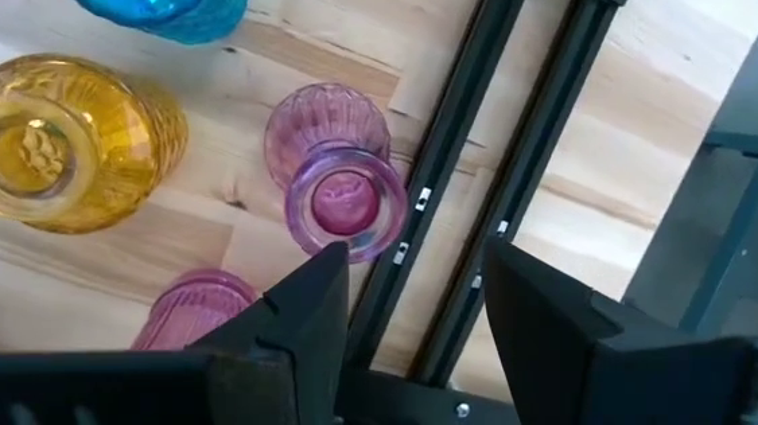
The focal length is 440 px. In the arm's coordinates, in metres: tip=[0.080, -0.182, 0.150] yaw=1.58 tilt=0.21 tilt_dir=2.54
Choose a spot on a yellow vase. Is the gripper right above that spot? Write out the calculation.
Yellow vase: at (67, 136)
Spot straight below the gripper: (398, 226)
Offset right in the picture ~ -0.112 m
Offset up in the picture ~ 0.026 m
Picture right, in the arm's axes = (cos(yaw), sin(yaw)) = (cos(1.58), sin(1.58)) = (-0.009, 1.000)
Picture up, in the arm's axes = (-sin(yaw), cos(yaw)) = (-1.000, -0.009)
Move = offset right * picture right + offset up * picture up = -0.112 * (-0.009, 1.000) + 0.026 * (-1.000, -0.009) = (-0.025, -0.112) m
Goal = tip + move = (0.080, -0.182) + (-0.025, -0.112) = (0.055, -0.294) m
Length of the move = sqrt((-0.025)**2 + (-0.112)**2) = 0.115 m
Lined up (within 0.02 m)? 0.115 >= 0.02, so no
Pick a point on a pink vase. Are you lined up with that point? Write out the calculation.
Pink vase: at (206, 297)
Spot straight below the gripper: (398, 226)
Offset right in the picture ~ -0.090 m
Offset up in the picture ~ -0.071 m
Picture right, in the arm's axes = (cos(yaw), sin(yaw)) = (cos(1.58), sin(1.58)) = (-0.009, 1.000)
Picture up, in the arm's axes = (-sin(yaw), cos(yaw)) = (-1.000, -0.009)
Move = offset right * picture right + offset up * picture up = -0.090 * (-0.009, 1.000) + (-0.071) * (-1.000, -0.009) = (0.072, -0.089) m
Goal = tip + move = (0.080, -0.182) + (0.072, -0.089) = (0.152, -0.271) m
Length of the move = sqrt(0.072**2 + (-0.089)**2) = 0.114 m
Lined up (within 0.02 m)? 0.114 >= 0.02, so no
